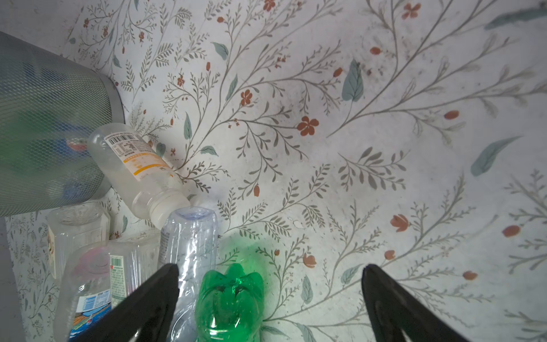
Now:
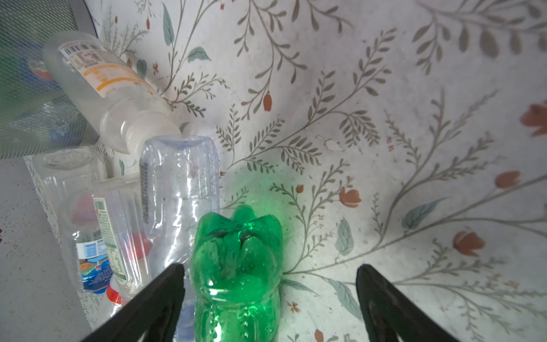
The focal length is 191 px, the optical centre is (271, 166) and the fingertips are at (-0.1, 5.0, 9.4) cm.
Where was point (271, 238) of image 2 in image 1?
[255, 291]
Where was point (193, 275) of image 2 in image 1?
[198, 320]
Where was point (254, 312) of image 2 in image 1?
out of view
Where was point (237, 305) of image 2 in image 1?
out of view
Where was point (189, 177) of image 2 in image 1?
[198, 242]
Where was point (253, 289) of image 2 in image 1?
[242, 331]
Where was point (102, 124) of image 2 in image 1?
[135, 199]
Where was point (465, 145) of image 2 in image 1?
[368, 233]
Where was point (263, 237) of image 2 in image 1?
[250, 290]
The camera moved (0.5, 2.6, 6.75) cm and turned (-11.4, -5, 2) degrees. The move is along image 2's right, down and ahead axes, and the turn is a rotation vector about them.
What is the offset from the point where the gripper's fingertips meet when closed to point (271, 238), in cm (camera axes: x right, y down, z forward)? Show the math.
Same point in image 1: (255, 291)
Lens distortion: small
Corrected for the turn = (255, 291) rotated by (11.4, 5, -2) degrees = (276, 242)
Disparity in x = 276 - 271 = 5 px, too small to triangulate
Depth ≈ 12.1 cm
Right of the camera ≈ 0.0 cm
Down from the camera ≈ 4.3 cm
From the fingertips = (right, down, depth) - fingertips = (0.0, 4.3, 12.1) - (-0.1, 5.0, 9.4) = (0.1, -0.7, 2.7) cm
Is that point where the fingertips would close? no
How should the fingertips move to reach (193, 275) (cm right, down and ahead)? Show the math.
Same point in image 1: (198, 320)
Lens distortion: small
Corrected for the turn = (198, 320) rotated by (11.4, 5, -2) degrees = (228, 264)
Disparity in x = 228 - 193 = 35 px
Pixels from centre = 228 - 271 = -43 px
Depth = (focal length · move right - pixels from centre · move ahead) / disparity = (191 · 0.5 - (-43) · 6.75) / 35 = (95.5 - (-290.25)) / 35 = 385.75 / 35 = 11.0 cm
Right of the camera ≈ -4.5 cm
Down from the camera ≈ 5.9 cm
From the fingertips = (right, down, depth) - fingertips = (-4.5, 5.9, 11.0) - (-0.1, 5.0, 9.4) = (-4.4, 0.9, 1.6) cm
Is that point where the fingertips would close? maybe
